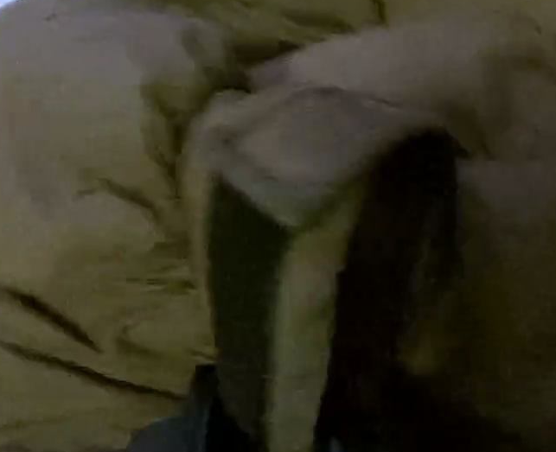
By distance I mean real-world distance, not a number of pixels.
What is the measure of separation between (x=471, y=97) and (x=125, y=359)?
4.44 inches

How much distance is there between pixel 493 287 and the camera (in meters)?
0.115

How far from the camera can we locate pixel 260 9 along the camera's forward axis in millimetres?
186

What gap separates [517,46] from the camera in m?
0.131

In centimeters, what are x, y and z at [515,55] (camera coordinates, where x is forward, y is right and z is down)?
(13.0, 6.5, -4.7)

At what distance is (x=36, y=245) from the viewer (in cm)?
13.1

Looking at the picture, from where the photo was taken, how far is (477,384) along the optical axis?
12.0cm

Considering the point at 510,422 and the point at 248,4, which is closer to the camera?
the point at 510,422

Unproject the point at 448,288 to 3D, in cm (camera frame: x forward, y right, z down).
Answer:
(11.5, 3.8, 1.4)

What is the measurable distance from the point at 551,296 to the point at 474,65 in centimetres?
6.2

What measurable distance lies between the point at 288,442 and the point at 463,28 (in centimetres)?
11.6

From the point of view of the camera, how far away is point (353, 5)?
17.1cm

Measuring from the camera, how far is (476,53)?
0.425ft

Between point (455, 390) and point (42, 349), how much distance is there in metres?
0.112

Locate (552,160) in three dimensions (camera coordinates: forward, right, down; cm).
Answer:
(12.0, 6.8, -1.7)

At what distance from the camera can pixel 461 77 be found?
0.422 ft

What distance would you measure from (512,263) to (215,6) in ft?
0.481

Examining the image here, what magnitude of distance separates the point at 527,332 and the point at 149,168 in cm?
9.9

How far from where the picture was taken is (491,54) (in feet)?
0.424
